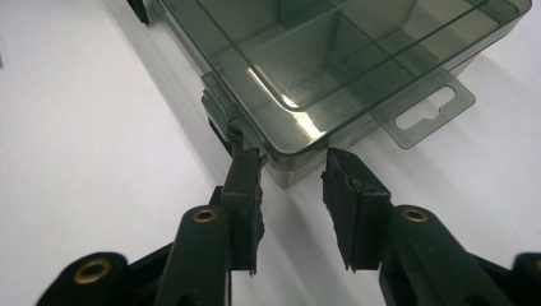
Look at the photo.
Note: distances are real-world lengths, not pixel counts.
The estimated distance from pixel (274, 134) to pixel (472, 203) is 10.6 cm.
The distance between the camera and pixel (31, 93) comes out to 15.9 cm.
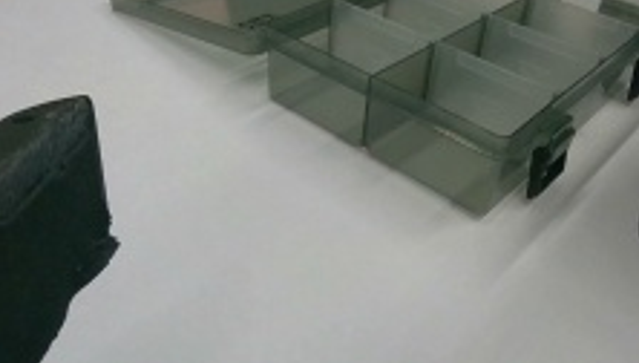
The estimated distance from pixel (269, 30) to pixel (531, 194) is 14.0 cm.
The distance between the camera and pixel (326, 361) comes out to 20.1 cm.
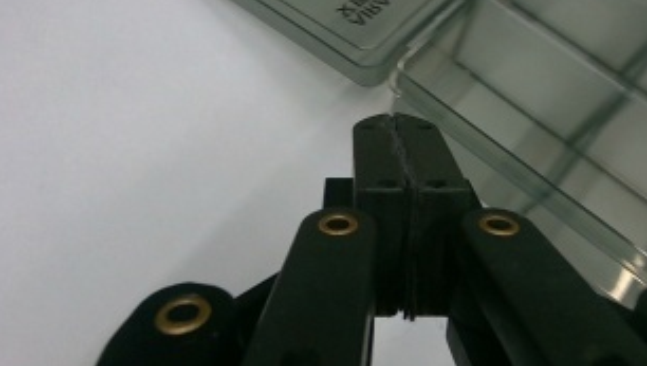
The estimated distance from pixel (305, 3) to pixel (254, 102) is 4.9 cm.
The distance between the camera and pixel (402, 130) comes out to 10.9 cm.
